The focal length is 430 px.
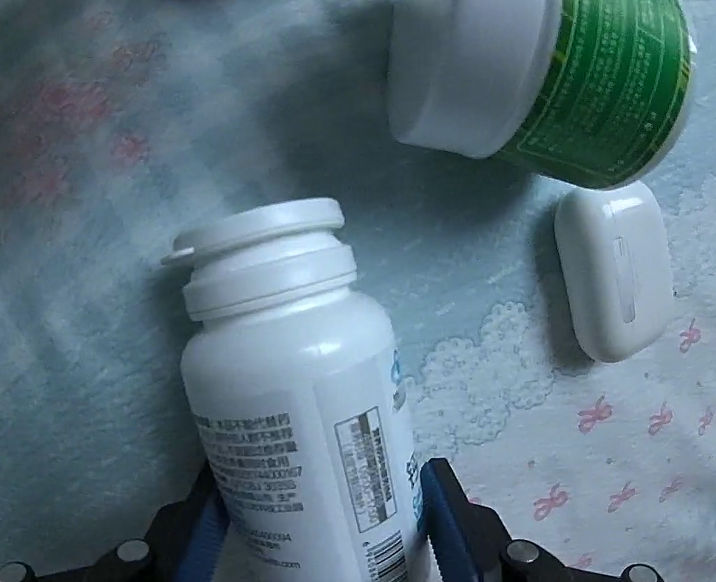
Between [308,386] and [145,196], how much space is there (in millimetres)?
75

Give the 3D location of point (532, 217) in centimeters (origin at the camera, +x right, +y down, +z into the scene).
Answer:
(5.4, -2.4, 12.4)

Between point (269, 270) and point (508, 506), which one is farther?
point (508, 506)

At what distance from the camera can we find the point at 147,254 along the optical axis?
111mm

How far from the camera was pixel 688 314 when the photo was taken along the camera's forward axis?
5.37 inches

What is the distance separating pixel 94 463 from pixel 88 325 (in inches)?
1.85

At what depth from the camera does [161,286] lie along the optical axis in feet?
0.368

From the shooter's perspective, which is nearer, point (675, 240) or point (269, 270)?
point (269, 270)

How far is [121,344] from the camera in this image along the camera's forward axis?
11.2cm

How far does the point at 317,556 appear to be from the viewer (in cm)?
7.9

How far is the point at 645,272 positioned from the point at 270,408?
114 millimetres

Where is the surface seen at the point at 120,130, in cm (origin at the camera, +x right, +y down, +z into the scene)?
(-6.6, -4.9, 10.4)

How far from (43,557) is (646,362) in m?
0.248

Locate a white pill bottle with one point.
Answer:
(303, 413)

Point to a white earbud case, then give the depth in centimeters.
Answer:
(615, 274), 10.9 centimeters

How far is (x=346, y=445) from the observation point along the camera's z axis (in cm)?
7.9

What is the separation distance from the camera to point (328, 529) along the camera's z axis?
0.256 ft

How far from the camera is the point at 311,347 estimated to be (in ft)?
0.255

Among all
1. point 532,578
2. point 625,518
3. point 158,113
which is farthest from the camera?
point 625,518
